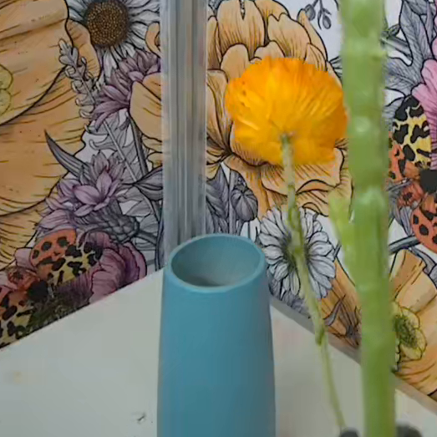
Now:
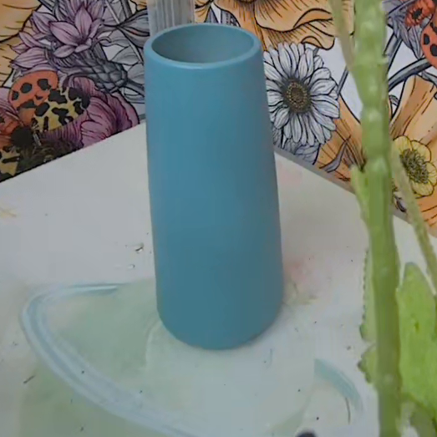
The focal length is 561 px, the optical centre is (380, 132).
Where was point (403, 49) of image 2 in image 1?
[395, 225]
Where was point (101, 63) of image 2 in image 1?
[116, 217]
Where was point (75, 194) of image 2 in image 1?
[83, 355]
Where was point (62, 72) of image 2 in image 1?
[80, 229]
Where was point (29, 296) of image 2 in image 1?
out of view
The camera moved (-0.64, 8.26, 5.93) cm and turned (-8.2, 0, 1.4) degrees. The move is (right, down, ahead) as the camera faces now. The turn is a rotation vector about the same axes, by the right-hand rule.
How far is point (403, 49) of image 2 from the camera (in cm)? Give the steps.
Same point in image 1: (395, 225)
Lens distortion: small, but non-square pixels can throw off triangulation
Estimated depth ≈ 55.2 cm
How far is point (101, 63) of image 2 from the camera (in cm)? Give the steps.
Same point in image 1: (116, 217)
Lens distortion: small, but non-square pixels can throw off triangulation
Estimated depth ≈ 65.8 cm
